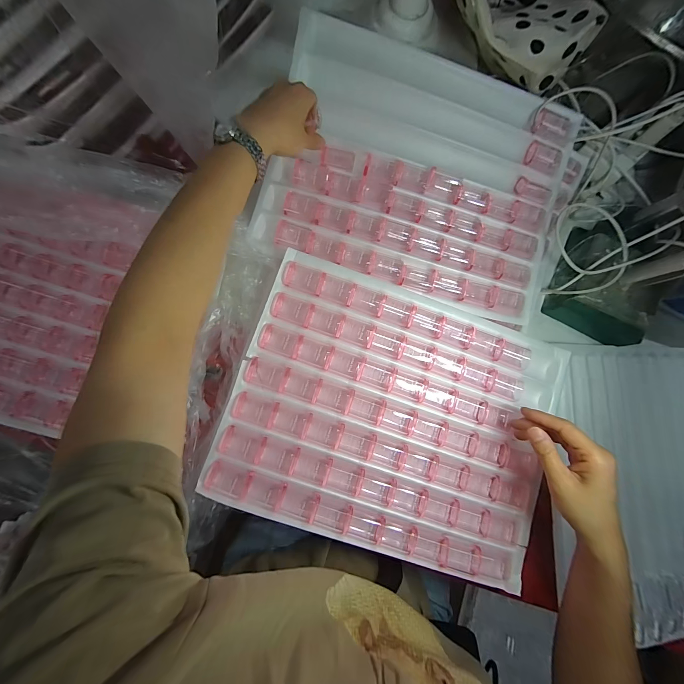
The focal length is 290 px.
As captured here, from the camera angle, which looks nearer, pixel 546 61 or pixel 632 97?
pixel 546 61

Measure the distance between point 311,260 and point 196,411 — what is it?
24.0cm

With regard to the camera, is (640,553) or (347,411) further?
(640,553)

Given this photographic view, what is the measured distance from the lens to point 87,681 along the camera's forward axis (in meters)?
0.11

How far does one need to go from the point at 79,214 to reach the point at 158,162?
13.2cm

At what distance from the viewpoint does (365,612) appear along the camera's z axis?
0.907 feet

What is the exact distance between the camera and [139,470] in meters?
0.16

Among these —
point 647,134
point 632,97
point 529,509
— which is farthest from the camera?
point 632,97

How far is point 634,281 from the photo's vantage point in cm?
39.2

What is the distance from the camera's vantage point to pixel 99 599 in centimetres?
12.8

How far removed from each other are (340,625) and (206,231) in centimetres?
33.5

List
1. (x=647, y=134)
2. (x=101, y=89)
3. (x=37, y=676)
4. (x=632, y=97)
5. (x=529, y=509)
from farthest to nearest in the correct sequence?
(x=632, y=97), (x=647, y=134), (x=529, y=509), (x=101, y=89), (x=37, y=676)

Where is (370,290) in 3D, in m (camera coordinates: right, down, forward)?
(0.035, -0.064, 0.361)

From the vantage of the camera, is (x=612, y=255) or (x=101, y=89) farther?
(x=612, y=255)

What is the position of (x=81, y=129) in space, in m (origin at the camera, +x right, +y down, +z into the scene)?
(-0.279, -0.228, 0.313)

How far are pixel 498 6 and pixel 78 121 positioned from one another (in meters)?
0.57

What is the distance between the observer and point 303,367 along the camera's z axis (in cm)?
35.3

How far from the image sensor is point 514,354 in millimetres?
376

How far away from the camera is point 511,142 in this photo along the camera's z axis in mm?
410

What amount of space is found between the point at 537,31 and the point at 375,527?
637 millimetres

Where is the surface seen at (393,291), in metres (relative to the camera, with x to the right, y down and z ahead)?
(0.066, -0.064, 0.373)

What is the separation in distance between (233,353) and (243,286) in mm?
86

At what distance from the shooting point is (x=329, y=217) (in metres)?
0.38
